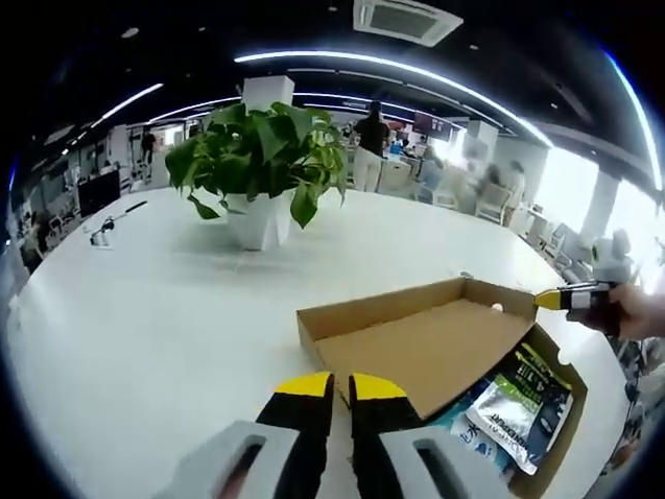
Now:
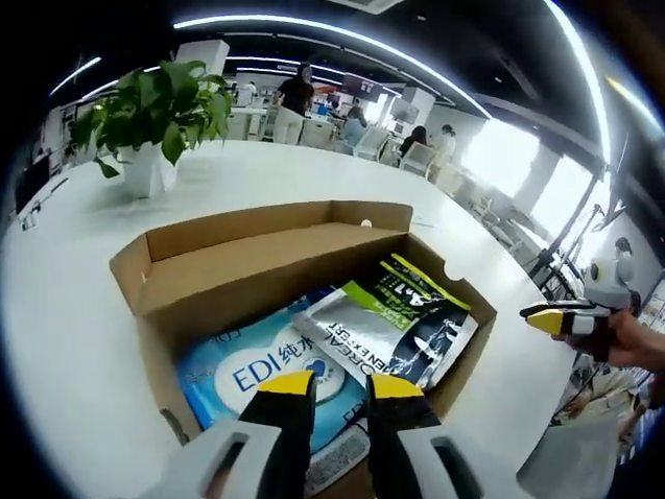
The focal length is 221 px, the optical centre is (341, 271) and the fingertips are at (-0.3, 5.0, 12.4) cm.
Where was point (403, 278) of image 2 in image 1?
[532, 367]
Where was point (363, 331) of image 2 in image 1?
[511, 417]
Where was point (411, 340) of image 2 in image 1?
[539, 421]
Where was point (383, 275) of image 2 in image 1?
[519, 365]
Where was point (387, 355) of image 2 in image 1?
[526, 434]
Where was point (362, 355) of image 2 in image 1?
[511, 436]
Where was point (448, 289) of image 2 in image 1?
[558, 372]
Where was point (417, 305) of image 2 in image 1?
[540, 390]
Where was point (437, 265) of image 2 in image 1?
[553, 352]
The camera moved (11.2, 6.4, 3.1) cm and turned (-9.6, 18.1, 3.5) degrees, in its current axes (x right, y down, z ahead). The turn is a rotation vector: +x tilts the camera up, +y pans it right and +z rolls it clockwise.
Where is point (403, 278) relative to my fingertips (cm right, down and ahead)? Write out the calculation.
Same point in image 1: (532, 367)
Lens distortion: too large to triangulate
Estimated depth: about 24.1 cm
Right of the camera = (x - centre x) * depth / focal length = (403 - 341) * 24.1 / 221 = 6.8 cm
Down from the camera = (y - centre y) * depth / focal length = (278 - 271) * 24.1 / 221 = 0.8 cm
Offset = (right, down, depth) - fingertips = (6.8, 0.8, 24.1) - (-0.3, 5.0, 12.4) = (7.1, -4.2, 11.7) cm
Would the fingertips close on that exact spot? no
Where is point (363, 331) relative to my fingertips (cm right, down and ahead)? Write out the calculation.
Same point in image 1: (511, 417)
Lens distortion: too large to triangulate
Estimated depth: about 17.6 cm
Right of the camera: about 1.8 cm
Down from the camera: about 5.0 cm
Offset = (right, down, depth) - fingertips = (1.8, 5.0, 17.6) - (-0.3, 5.0, 12.4) = (2.1, 0.0, 5.2) cm
Would the fingertips close on that exact spot? no
